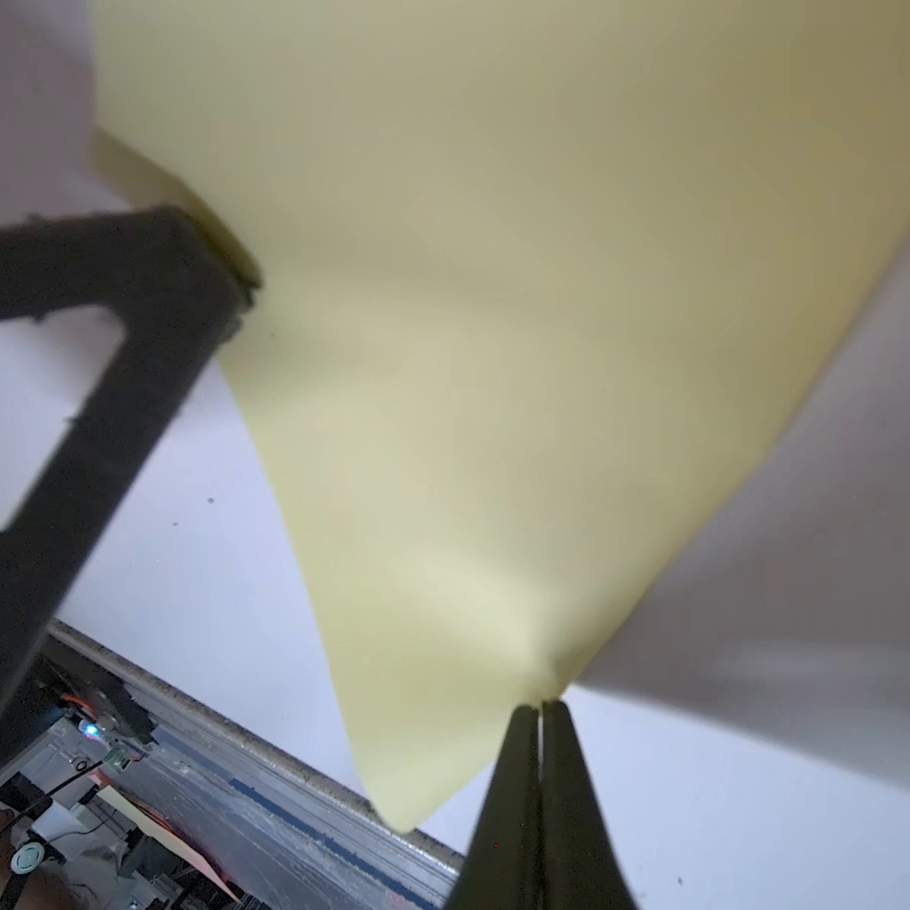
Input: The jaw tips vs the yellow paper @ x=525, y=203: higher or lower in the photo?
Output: Lower.
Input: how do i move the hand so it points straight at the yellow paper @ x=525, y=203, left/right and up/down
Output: Left by 0.1 cm and up by 8.5 cm.
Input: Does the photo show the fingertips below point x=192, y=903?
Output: No.
